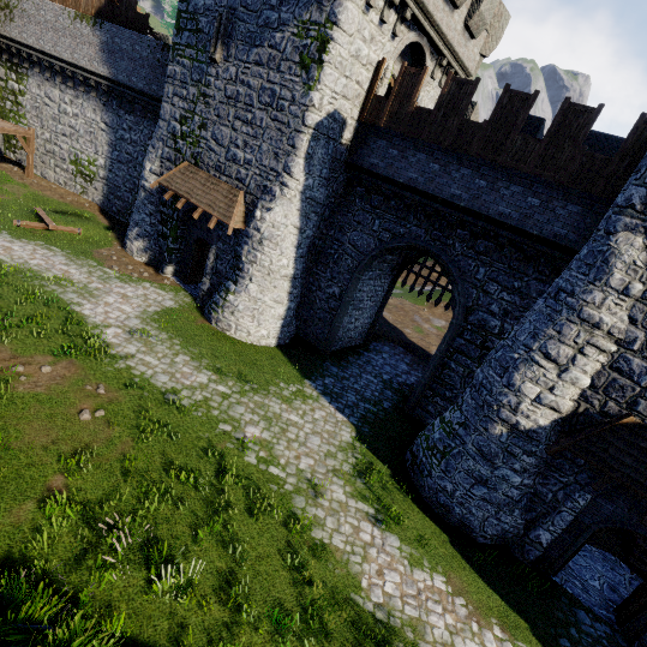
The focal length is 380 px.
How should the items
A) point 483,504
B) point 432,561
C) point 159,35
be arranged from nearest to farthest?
point 432,561
point 483,504
point 159,35

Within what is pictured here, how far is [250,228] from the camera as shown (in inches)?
644

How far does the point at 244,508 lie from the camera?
368 inches

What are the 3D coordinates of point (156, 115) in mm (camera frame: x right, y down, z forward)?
(-9512, -11731, 22455)

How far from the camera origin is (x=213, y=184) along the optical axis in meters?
17.6

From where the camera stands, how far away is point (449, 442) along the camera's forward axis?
11.9m

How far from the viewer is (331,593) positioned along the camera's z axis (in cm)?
816

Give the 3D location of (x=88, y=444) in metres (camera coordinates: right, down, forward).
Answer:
(-5.91, 3.06, 9.38)

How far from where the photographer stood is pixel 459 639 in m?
8.25

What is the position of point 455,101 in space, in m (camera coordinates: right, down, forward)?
(4.60, -7.70, 13.98)

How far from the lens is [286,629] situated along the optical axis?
718 cm

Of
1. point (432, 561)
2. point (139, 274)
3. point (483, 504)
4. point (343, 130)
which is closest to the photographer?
point (432, 561)

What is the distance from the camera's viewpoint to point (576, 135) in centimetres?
1202

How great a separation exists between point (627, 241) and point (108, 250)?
22.2 meters

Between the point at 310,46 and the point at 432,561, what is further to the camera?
the point at 310,46

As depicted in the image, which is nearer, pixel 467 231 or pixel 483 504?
pixel 483 504

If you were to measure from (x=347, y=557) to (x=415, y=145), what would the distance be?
14.2 metres

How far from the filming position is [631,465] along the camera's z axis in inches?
360

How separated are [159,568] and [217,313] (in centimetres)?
1131

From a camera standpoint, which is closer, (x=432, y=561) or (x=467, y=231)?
(x=432, y=561)

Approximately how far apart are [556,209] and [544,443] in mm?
7382

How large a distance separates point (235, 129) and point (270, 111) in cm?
204

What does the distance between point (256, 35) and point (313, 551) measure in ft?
59.4
